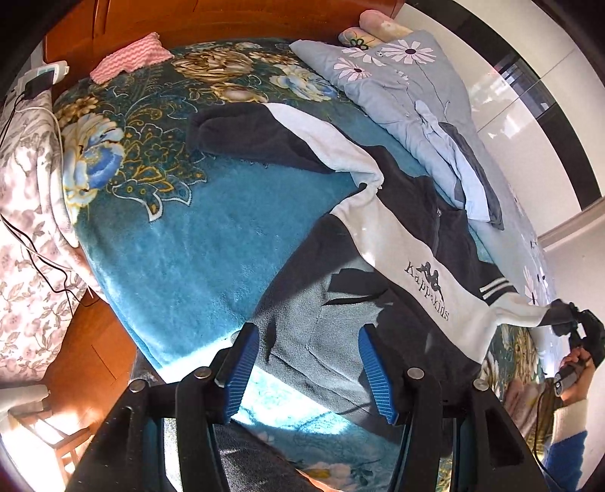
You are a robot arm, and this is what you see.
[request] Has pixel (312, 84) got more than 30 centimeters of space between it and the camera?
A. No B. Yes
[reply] B
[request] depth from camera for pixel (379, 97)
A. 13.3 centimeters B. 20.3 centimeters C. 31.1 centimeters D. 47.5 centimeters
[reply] D
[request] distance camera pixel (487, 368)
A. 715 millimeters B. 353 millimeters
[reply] B
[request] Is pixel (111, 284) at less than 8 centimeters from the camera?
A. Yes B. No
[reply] B
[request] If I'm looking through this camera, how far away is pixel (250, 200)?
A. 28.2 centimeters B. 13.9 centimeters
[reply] A
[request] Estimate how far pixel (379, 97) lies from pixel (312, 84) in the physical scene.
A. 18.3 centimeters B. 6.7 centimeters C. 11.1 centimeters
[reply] A
